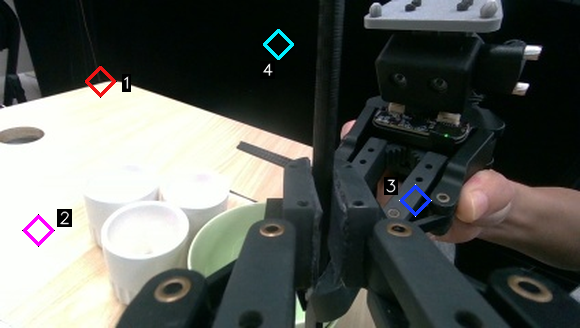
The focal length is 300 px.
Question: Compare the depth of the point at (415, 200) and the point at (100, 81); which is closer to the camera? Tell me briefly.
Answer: The point at (415, 200) is the nearer one.

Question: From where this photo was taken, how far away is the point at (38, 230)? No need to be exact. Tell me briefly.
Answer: About 29 cm from the camera.

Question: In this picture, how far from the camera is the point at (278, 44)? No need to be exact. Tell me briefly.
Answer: The depth is 109 cm.

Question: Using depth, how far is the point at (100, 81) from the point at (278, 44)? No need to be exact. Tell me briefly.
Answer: Roughly 91 cm in a straight line.

